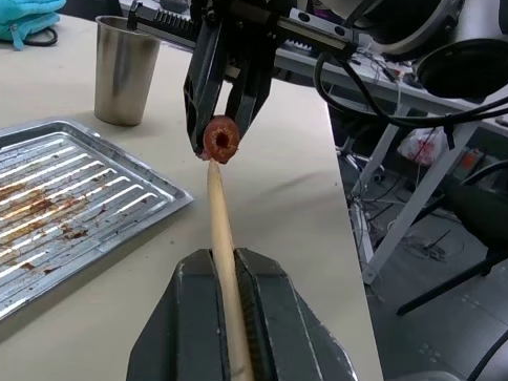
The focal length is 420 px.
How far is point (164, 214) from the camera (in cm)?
27.4
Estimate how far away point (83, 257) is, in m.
0.22
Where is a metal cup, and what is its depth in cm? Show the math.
Pixel: (122, 70)
Endpoints: (125, 126), (128, 30)
Size in pixels = sqrt((128 - 125)^2 + (126 - 30)^2) = 96 px
True size: about 9.1 cm
Depth = focal length * true size / size in pixels = 420 * 9.1 / 96 = 39.8 cm
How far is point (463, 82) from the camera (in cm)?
29.5
